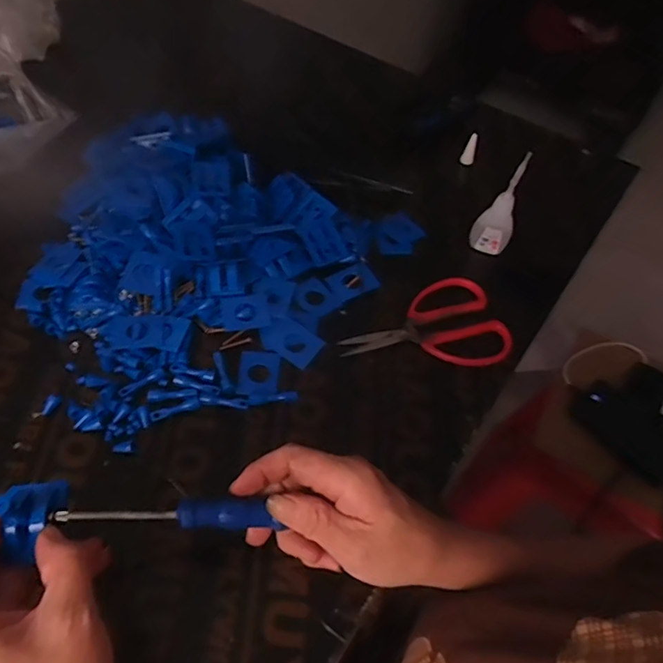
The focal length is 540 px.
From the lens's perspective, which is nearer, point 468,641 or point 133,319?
point 468,641

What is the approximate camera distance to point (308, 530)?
0.31m

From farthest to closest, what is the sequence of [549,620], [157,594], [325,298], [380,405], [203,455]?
1. [325,298]
2. [380,405]
3. [203,455]
4. [157,594]
5. [549,620]

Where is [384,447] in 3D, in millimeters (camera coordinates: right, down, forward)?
(40, 88, 414)

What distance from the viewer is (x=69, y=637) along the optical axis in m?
0.25

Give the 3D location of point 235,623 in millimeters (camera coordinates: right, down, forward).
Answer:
(-59, 181, 330)

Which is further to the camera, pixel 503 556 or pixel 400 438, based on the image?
pixel 400 438

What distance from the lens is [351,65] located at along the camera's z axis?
0.70 meters

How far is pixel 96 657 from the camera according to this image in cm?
25.2

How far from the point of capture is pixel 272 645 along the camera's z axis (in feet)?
1.08

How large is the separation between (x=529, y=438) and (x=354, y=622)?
538 millimetres

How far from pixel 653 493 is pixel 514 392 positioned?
59.4 centimetres

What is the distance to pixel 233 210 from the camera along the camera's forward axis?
49.6cm

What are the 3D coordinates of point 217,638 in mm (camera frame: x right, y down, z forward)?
(-70, 187, 325)

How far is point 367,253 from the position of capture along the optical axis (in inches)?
20.27

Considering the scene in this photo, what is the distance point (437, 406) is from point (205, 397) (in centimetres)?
18.4

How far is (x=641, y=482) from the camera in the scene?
75.9 cm

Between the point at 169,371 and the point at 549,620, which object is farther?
the point at 169,371

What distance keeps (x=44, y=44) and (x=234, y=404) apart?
55.3 centimetres

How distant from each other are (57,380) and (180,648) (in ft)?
0.72

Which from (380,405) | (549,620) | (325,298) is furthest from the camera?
(325,298)

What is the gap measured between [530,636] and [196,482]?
0.23m

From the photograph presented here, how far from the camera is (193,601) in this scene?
0.33 metres
